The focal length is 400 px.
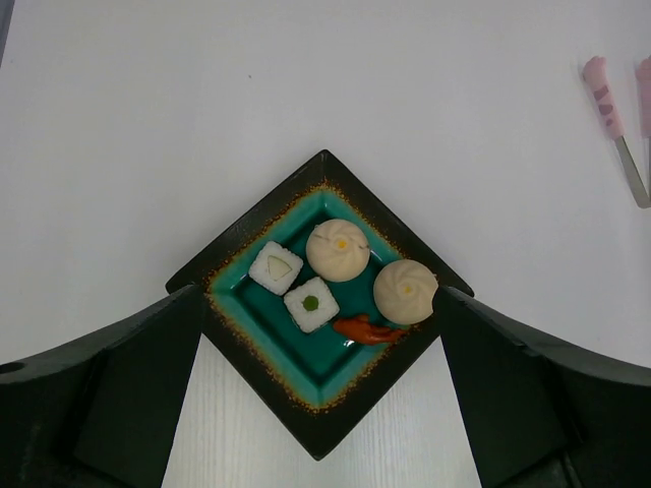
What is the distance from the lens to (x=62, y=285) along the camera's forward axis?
1.224 feet

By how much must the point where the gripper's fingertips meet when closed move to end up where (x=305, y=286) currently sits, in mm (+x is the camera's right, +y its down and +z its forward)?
(-17, 15, 208)

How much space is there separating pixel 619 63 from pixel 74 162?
2.076 feet

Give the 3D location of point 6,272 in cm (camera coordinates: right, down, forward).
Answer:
(-30.4, 2.4, 37.2)

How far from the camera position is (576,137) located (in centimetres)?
44.8

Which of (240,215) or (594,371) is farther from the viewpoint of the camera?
(240,215)

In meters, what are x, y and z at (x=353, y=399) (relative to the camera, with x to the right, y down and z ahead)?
(0.023, 0.133, 0.348)

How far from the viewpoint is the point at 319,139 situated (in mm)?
425

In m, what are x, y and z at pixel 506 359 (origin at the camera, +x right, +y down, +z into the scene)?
(0.044, 0.027, 0.097)

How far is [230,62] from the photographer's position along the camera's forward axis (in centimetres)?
44.1

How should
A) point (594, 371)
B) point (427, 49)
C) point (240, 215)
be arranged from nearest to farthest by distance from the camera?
point (594, 371) < point (240, 215) < point (427, 49)

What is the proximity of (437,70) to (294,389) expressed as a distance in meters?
0.38

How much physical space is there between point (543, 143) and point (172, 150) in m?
0.41

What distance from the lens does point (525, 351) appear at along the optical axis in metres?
0.09

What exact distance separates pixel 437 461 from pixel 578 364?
1.096ft

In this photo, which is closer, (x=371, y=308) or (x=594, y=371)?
(x=594, y=371)

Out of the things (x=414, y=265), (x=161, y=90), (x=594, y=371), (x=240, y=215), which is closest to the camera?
(x=594, y=371)

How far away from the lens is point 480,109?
1.469 ft

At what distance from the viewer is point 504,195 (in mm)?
425

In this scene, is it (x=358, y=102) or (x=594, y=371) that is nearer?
(x=594, y=371)

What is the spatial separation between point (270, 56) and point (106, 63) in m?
0.18

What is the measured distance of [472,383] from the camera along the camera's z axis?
0.12 meters

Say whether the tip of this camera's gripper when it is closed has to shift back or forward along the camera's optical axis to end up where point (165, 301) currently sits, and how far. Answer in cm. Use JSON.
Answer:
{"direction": "back", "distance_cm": 2.2}

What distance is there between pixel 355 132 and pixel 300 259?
16.2 cm

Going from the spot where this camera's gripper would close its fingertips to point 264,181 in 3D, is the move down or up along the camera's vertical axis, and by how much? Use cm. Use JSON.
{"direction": "up", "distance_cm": 8.8}

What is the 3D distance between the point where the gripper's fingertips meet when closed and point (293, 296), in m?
0.21

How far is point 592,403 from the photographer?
6.6 centimetres
